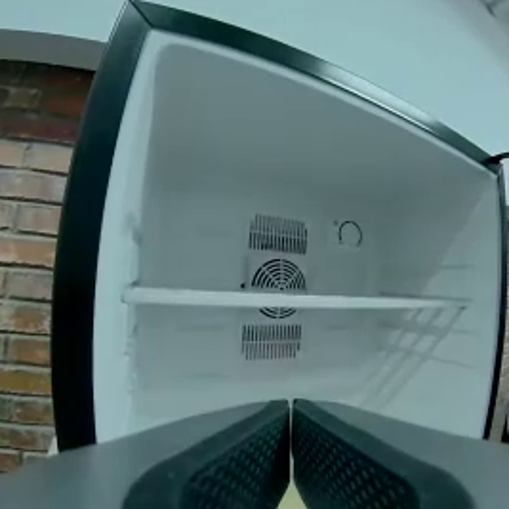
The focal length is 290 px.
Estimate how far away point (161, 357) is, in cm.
33.1
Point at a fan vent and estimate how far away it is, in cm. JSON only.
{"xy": [279, 235], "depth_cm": 41.1}
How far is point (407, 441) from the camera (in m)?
0.072
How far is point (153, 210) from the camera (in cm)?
33.7
